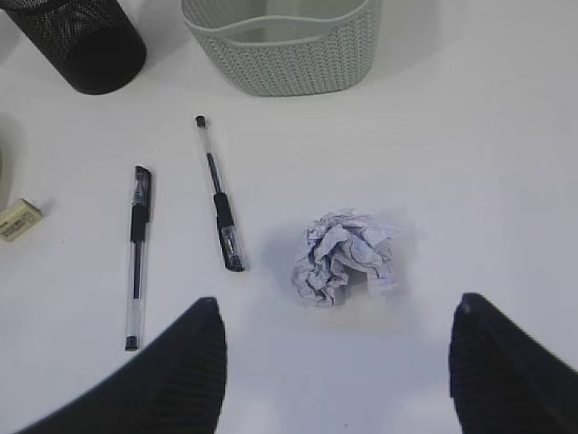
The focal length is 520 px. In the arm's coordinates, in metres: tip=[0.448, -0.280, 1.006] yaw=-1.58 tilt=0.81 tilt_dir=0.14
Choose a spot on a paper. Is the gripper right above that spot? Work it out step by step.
Paper: pixel (345, 257)
Going straight down, the gripper lands at: (382, 370)
Gap right in the picture ≈ -0.019 m
Gap up in the picture ≈ 0.068 m
Picture right, in the arm's axes = (cos(yaw), sin(yaw)) = (cos(-1.58), sin(-1.58)) = (-0.009, -1.000)
Picture up, in the arm's axes = (-sin(yaw), cos(yaw)) = (1.000, -0.009)
Move = gap right · picture right + gap up · picture up = -0.019 · (-0.009, -1.000) + 0.068 · (1.000, -0.009) = (0.068, 0.018) m
Goal = tip + move = (0.448, -0.280) + (0.068, 0.018) = (0.516, -0.262) m
Length of the move = √(0.068² + 0.018²) = 0.070 m
Lined up (within 0.02 m)? 0.070 ≥ 0.02, so no
